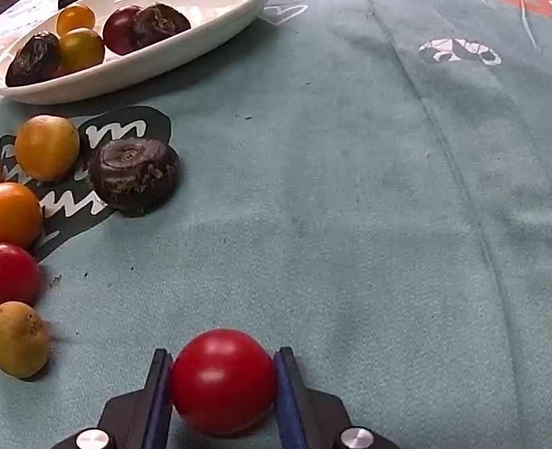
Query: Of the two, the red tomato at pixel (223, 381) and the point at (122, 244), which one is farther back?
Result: When the red tomato at pixel (223, 381) and the point at (122, 244) are compared by camera distance, the farther is the point at (122, 244).
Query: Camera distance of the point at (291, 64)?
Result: The point at (291, 64) lies at roughly 0.250 m from the camera.
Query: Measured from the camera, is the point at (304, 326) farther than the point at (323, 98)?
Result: no
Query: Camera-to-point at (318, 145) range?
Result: The point at (318, 145) is at a depth of 0.192 m.
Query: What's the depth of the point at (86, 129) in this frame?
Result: The camera's distance to the point at (86, 129) comes out to 0.231 m.
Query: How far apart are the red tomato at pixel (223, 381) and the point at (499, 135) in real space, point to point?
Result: Measured in 3D, the distance from the red tomato at pixel (223, 381) to the point at (499, 135) is 0.161 m.
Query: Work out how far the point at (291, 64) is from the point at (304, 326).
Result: The distance of the point at (291, 64) from the point at (304, 326) is about 0.178 m.
